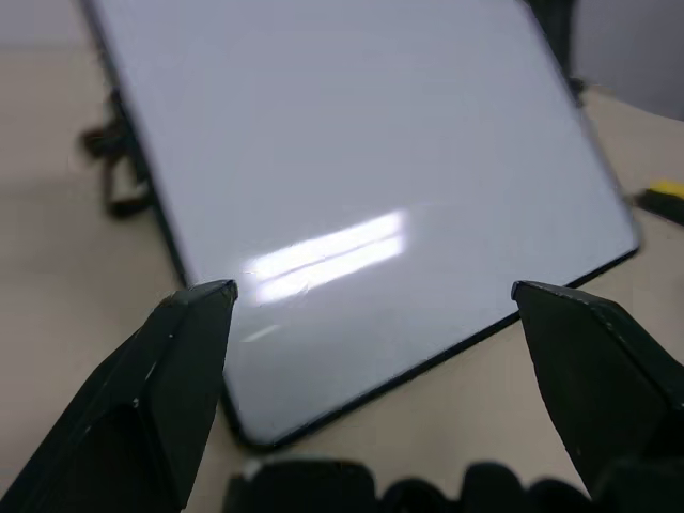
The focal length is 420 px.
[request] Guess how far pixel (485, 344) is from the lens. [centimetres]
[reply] ~20.0 centimetres
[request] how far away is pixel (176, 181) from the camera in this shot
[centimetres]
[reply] ~15.5 centimetres
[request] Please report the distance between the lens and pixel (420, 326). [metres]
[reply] ~0.181 metres
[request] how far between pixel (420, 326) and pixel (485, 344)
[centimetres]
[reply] ~4.2 centimetres
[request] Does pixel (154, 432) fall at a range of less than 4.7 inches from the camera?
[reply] yep
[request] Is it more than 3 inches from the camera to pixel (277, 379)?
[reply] yep
